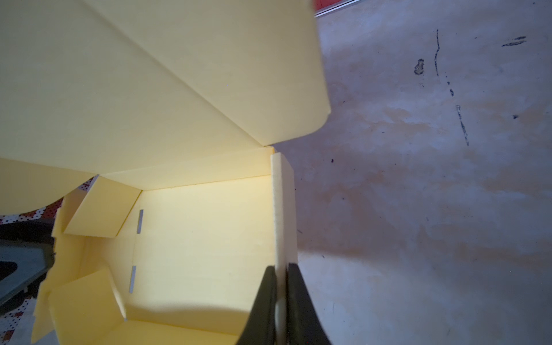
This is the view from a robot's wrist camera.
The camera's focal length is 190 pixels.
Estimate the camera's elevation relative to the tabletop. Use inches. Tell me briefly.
The camera is at 8 in.
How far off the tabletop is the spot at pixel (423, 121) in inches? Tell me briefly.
Its height is 0 in.
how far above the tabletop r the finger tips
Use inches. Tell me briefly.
The tips are 4 in up.
